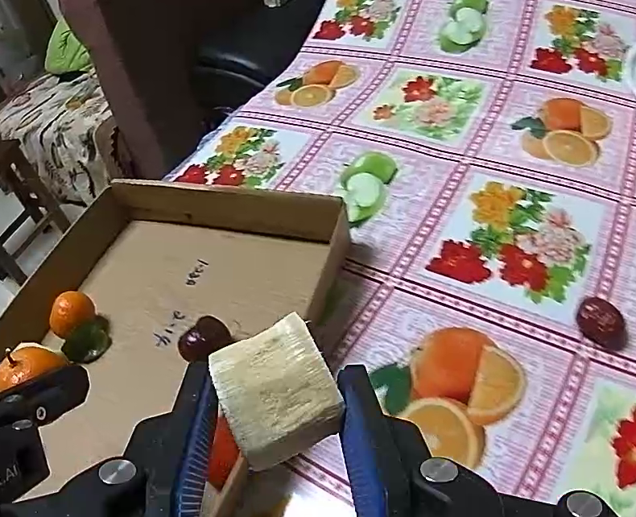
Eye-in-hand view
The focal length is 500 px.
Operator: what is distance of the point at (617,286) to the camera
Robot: Approximately 25.6cm
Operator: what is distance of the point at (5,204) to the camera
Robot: Approximately 222.6cm
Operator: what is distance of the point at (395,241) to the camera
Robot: Approximately 32.5cm
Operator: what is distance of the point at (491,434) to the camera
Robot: Approximately 22.2cm
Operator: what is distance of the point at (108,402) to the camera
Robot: Approximately 27.4cm
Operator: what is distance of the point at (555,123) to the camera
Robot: Approximately 36.3cm
